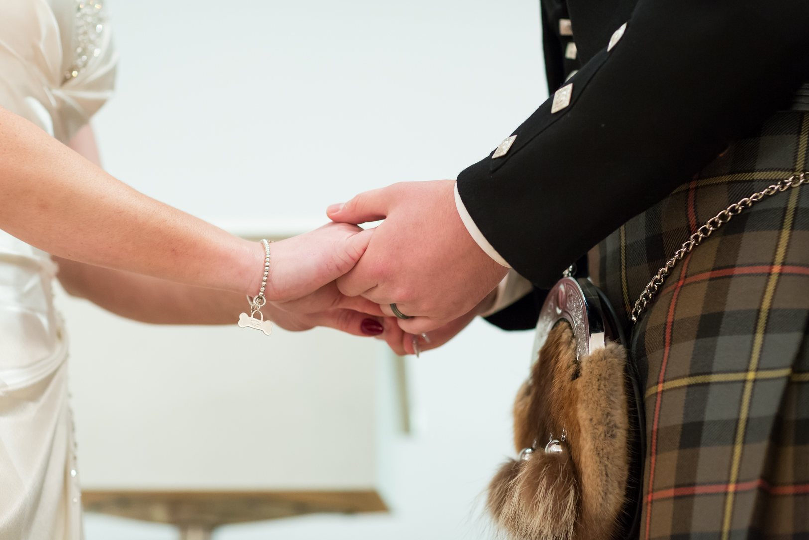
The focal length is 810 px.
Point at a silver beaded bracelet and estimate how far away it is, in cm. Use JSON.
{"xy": [258, 301], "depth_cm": 84.6}
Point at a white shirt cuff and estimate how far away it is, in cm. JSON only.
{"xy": [477, 232], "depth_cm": 72.4}
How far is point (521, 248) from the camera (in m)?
0.699
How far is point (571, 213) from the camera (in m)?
0.674
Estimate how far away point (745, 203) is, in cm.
63.3
